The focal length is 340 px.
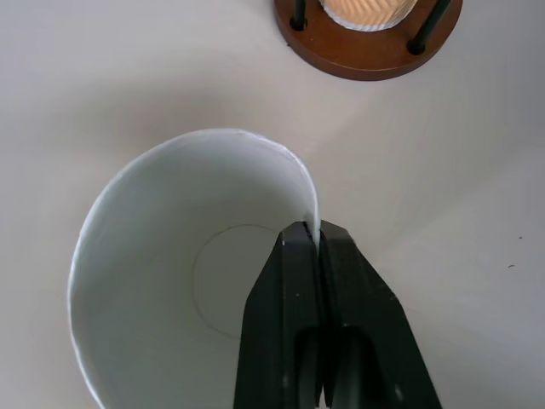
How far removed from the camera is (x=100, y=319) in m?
0.08

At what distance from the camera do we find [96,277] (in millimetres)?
79

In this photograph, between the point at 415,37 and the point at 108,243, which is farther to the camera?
the point at 415,37

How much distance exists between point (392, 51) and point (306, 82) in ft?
0.16

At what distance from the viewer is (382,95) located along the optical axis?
18.8cm

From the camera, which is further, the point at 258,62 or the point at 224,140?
the point at 258,62

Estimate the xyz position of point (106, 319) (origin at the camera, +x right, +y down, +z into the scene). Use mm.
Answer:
(-40, 27, 80)

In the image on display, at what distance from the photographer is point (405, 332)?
58 mm

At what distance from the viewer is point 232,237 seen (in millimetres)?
147

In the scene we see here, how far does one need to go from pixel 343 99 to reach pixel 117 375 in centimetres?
16.8

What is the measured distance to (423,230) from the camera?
0.17m

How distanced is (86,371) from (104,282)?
0.02m

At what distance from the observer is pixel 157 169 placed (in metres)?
0.08

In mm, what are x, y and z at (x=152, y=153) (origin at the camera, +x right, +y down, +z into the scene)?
(-28, -12, 78)

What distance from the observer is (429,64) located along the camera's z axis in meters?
0.19

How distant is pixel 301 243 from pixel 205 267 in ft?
0.26

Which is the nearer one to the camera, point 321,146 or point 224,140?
point 224,140

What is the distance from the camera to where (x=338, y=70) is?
18.6 centimetres

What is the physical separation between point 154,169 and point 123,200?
1.0 cm

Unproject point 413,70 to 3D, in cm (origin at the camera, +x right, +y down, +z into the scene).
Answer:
(8.0, -7.7, 18.9)

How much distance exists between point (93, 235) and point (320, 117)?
0.14 m
